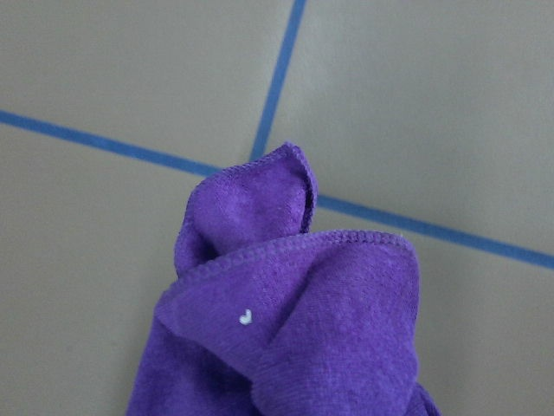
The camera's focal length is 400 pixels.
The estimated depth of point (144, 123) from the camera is 32.2 cm.
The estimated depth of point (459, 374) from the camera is 28.6 cm.
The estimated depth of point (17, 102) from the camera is 32.6 cm.
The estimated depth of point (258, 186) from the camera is 20.0 cm.
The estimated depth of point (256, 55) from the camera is 33.1 cm.
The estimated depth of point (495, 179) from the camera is 31.1 cm.
